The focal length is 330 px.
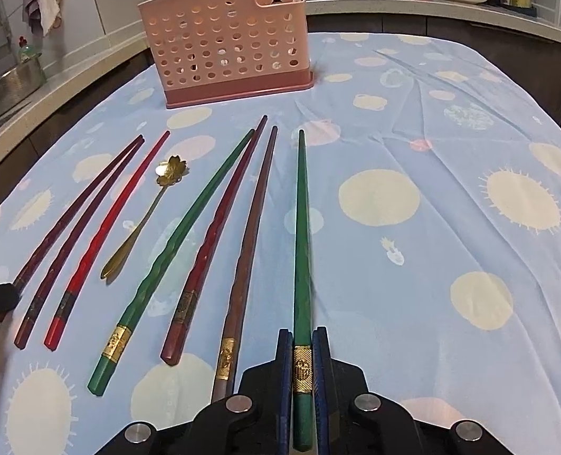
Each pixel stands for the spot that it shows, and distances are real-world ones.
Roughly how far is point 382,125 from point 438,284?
16.7 centimetres

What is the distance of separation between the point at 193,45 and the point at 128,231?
233mm

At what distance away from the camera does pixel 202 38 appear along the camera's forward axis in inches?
12.41

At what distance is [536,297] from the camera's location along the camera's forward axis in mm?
129

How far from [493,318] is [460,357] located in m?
0.028

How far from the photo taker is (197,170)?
25.6 centimetres

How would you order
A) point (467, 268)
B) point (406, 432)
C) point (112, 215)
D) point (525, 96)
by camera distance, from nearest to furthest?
point (406, 432) → point (467, 268) → point (112, 215) → point (525, 96)

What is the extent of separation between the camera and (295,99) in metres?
0.331

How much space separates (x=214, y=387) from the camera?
0.128 metres

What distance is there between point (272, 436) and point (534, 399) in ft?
0.392

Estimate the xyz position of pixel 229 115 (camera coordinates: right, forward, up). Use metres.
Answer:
(-0.054, 0.327, 0.118)

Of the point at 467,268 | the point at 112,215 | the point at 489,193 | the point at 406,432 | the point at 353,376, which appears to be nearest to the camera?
the point at 406,432

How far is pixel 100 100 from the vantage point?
692 mm

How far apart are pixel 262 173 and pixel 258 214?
4.4 cm

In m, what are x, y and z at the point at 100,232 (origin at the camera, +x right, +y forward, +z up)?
(-0.135, 0.219, -0.001)

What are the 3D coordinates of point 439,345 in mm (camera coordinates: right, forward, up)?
(70, 125, -51)

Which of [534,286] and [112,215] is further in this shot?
[112,215]

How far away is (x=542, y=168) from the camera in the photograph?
0.668ft

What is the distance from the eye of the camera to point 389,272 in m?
0.158

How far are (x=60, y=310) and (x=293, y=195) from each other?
0.171m

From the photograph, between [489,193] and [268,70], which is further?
[268,70]

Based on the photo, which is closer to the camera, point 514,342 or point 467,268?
point 514,342

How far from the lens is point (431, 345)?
0.413 ft
